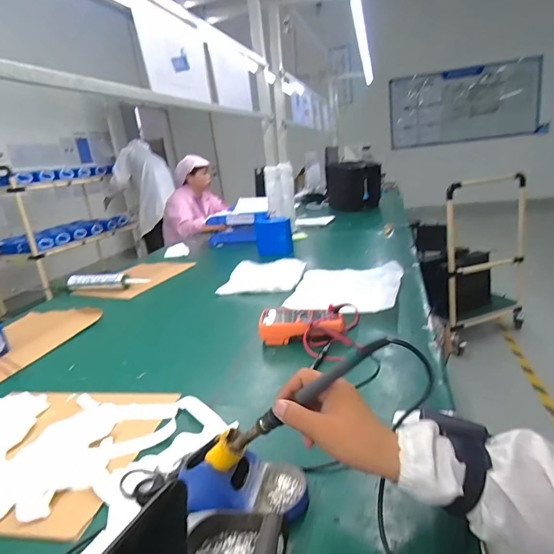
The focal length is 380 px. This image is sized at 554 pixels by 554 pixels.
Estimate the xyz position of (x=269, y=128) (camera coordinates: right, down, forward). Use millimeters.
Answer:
(-27, -588, 1486)

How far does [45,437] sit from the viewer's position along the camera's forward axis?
592 millimetres

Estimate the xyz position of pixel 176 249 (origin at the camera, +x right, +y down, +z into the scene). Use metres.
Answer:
(-0.436, -0.121, 1.669)

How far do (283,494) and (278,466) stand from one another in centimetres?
4.1

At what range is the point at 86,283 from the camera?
50.08 inches

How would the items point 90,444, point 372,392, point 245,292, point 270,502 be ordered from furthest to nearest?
point 245,292 > point 372,392 > point 90,444 > point 270,502

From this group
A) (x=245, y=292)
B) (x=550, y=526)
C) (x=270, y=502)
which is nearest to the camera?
(x=550, y=526)

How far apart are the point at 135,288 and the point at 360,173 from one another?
1.364 m

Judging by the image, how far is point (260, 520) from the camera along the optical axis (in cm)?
42.3

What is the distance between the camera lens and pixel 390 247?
146.1 centimetres

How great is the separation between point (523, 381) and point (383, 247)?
1.035 meters

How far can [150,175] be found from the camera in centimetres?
258.0

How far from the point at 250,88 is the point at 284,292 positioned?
2.381ft

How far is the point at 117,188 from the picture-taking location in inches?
101.74

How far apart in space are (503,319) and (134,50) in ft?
6.639

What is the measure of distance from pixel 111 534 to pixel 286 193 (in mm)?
1439

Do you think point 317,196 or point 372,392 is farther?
point 317,196

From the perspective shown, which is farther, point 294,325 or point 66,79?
point 294,325

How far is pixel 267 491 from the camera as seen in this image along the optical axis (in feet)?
1.554

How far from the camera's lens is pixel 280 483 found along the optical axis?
474 millimetres

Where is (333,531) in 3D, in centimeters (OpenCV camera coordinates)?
(6.2, 27.7, 42.4)

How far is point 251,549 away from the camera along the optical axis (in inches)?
16.00
